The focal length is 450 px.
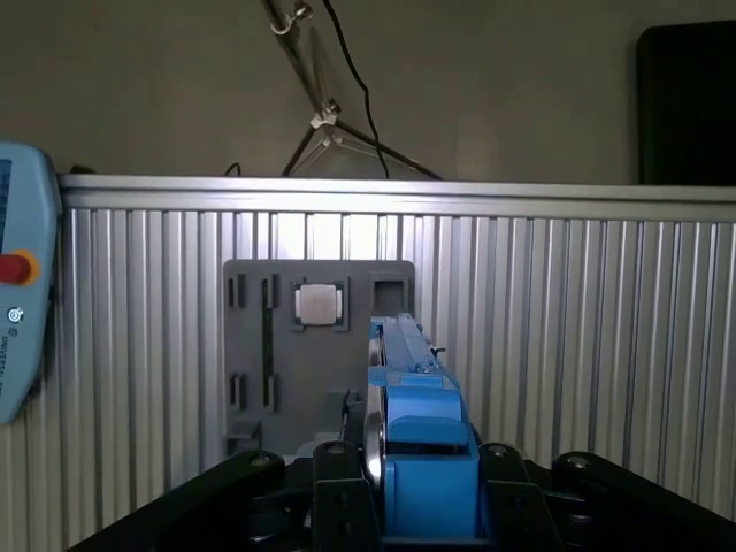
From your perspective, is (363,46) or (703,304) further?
(363,46)

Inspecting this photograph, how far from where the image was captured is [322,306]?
0.475 m

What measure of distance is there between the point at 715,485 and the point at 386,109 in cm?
110.9

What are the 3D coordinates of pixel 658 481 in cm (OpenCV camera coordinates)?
(32.6, 22.9, 50.3)

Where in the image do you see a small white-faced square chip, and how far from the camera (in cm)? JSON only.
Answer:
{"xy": [319, 301], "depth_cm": 47.4}

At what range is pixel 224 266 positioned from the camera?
0.487 meters

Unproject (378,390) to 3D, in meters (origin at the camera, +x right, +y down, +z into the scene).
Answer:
(0.002, 0.031, 0.125)

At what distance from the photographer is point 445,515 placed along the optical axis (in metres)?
0.097

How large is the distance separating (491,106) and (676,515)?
1343mm

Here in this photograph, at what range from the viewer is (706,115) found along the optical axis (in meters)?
1.194

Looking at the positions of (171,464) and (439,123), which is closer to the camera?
(171,464)

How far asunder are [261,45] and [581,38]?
0.912 meters

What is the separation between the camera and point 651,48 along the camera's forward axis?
1197mm

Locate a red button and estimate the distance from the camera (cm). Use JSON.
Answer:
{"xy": [14, 269], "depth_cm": 44.0}

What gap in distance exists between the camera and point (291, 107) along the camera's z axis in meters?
1.283

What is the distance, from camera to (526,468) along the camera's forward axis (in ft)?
0.328

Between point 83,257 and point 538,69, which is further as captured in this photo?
point 538,69

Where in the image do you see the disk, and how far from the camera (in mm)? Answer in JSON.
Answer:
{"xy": [375, 432], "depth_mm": 112}

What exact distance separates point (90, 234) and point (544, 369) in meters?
0.525

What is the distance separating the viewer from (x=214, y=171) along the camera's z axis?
51.13 inches
